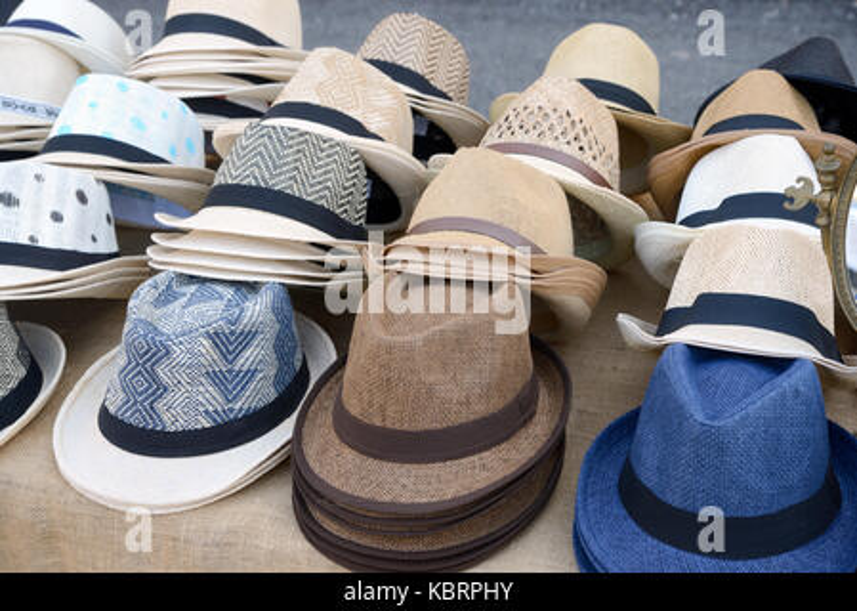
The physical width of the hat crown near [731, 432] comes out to sixteen centimetres.
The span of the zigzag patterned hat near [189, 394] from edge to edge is twenty-eight centimetres.
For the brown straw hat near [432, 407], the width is twenty-five centimetres.
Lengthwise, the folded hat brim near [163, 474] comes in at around twenty-nine centimetres.
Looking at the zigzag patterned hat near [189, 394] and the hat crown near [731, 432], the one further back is the zigzag patterned hat.
